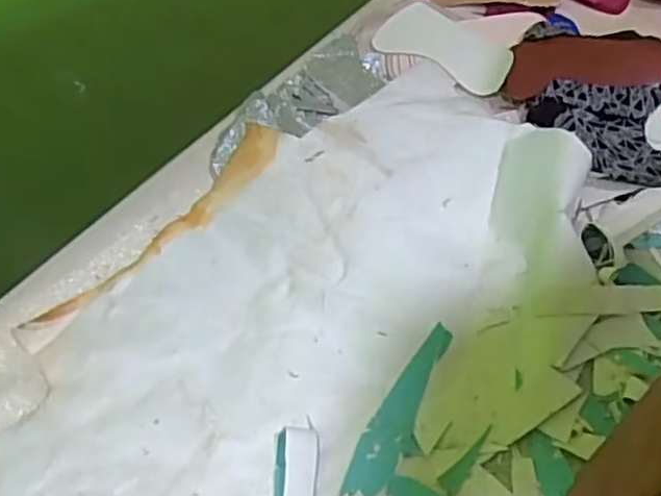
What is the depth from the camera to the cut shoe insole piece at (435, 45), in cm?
82.0
